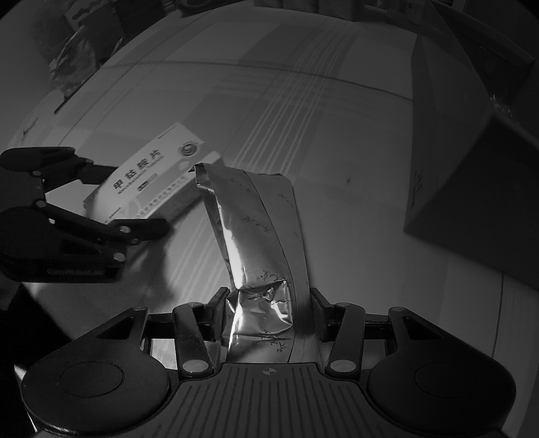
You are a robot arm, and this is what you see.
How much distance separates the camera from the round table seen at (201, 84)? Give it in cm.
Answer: 28.3 centimetres
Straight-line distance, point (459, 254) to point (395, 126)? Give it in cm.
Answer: 15.1 centimetres
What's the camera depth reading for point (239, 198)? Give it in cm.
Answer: 12.8 centimetres
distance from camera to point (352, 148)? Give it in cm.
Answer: 22.2 centimetres
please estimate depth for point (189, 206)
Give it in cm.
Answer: 20.6 centimetres
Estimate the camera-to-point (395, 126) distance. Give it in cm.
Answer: 23.3 centimetres
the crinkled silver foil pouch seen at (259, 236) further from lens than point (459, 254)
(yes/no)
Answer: no
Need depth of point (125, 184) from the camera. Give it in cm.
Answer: 18.7 centimetres
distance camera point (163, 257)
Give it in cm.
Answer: 18.9 centimetres
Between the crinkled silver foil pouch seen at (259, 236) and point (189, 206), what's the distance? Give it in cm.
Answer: 11.0 centimetres
